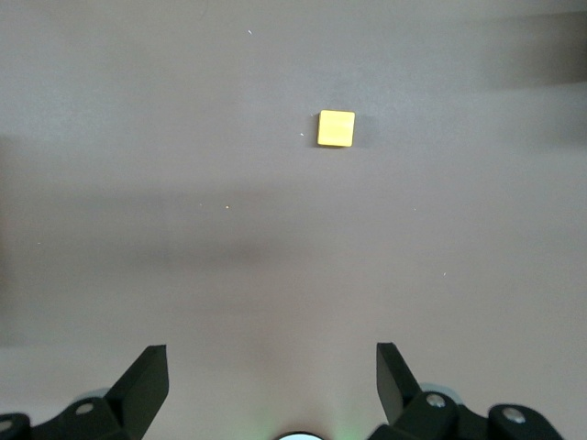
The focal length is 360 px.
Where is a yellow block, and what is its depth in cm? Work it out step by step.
Location: (337, 124)
Opposite edges: (334, 146), (337, 111)
Size in the image = sqrt((337 - 334)**2 + (146 - 111)**2) = 35 px
True size ~ 5.0 cm
Distance from the camera = focal length * true size / size in the image = 360 * 5.0 / 35 = 51.4 cm
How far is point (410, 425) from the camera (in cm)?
9.3
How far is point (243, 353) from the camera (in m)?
0.660
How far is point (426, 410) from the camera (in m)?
0.100
